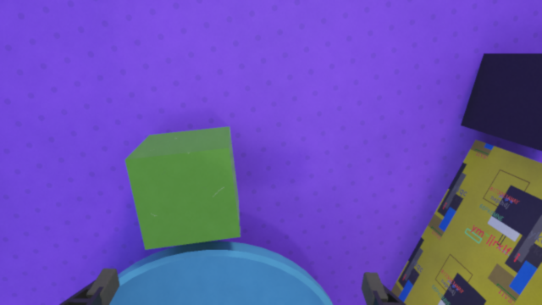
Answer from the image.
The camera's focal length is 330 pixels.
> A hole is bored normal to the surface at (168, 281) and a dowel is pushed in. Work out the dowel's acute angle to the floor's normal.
23 deg.
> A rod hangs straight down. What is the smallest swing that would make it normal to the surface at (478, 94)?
90 deg.
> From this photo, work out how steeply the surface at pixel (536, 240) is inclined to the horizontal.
90 deg.
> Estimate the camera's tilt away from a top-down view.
18 deg.
